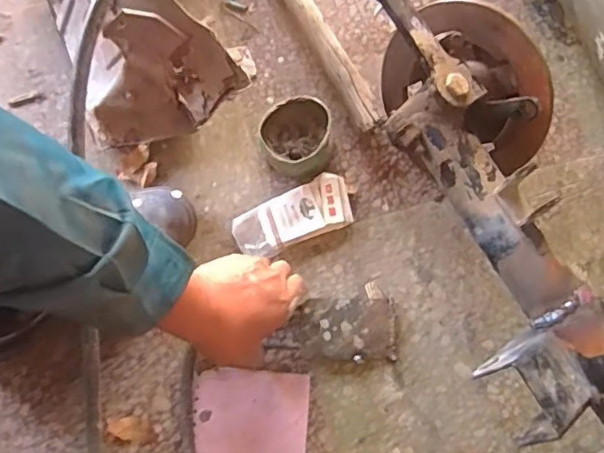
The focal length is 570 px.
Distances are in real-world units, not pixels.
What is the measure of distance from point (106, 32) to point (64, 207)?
0.339 m

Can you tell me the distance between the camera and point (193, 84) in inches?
26.02

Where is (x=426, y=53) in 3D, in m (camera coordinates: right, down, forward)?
(0.123, -0.171, 0.536)

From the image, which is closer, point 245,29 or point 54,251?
point 54,251

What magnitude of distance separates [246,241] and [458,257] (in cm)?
25.1

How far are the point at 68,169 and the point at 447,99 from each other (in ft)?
1.110

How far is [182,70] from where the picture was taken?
0.650 metres

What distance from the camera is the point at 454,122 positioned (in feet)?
1.774

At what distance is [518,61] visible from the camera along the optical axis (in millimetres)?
539

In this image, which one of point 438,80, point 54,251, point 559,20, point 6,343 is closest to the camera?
point 54,251

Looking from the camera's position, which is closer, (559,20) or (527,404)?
(527,404)

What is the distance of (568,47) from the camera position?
70.7cm

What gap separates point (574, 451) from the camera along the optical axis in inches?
24.27

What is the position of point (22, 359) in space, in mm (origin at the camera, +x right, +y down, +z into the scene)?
(-303, 143, 674)

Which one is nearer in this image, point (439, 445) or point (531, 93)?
point (531, 93)

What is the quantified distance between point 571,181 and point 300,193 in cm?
33.5

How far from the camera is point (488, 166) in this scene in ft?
1.745

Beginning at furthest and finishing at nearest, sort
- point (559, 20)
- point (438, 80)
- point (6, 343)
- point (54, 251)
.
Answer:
point (559, 20) > point (6, 343) > point (438, 80) > point (54, 251)

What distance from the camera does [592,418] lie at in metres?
0.624

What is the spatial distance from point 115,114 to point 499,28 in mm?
459

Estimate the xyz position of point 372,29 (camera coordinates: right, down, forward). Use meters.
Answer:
(0.094, -0.262, 0.727)

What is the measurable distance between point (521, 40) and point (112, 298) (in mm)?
433

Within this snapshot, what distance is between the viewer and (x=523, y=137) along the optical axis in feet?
1.889
